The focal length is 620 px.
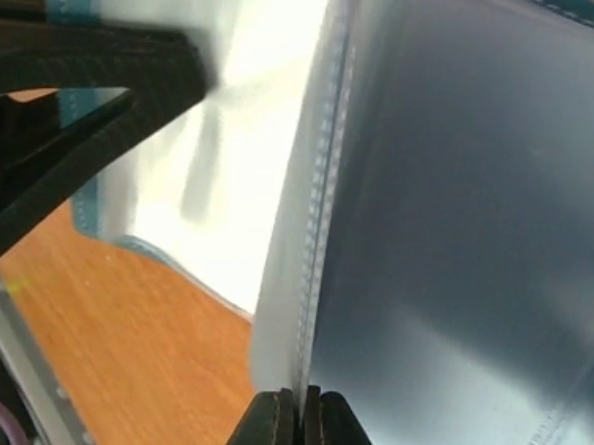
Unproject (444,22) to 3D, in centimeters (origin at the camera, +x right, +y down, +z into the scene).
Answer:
(2.4, -3.3, 10.1)

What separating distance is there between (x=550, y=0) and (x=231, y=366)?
0.132 metres

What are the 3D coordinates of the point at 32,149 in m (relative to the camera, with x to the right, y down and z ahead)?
(-0.064, -0.018, 0.150)

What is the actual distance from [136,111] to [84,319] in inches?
5.73

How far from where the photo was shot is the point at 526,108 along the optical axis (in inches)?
3.80

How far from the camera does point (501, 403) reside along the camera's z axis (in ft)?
0.369

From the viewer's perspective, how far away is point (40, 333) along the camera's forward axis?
30.0 centimetres

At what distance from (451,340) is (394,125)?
0.135 feet

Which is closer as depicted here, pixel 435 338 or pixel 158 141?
pixel 435 338

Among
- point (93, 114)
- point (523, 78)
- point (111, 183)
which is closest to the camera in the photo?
point (523, 78)

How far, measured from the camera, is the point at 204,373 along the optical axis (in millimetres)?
197

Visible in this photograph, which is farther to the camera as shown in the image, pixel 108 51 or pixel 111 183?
pixel 111 183

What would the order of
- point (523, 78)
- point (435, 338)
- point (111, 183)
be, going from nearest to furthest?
1. point (523, 78)
2. point (435, 338)
3. point (111, 183)

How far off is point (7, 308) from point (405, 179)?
0.944 ft

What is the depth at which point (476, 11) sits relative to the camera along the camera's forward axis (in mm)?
98

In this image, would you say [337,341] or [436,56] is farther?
[337,341]

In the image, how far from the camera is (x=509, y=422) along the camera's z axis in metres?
0.113

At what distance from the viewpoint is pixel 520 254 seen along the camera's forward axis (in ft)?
0.338

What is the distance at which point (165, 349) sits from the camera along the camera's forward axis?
0.213 meters

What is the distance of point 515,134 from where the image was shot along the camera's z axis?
0.099 meters

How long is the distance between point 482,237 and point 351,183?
0.028 m

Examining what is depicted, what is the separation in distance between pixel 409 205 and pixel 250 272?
0.058 meters

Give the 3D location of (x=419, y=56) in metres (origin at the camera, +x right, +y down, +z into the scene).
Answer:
(0.021, -0.029, 0.105)
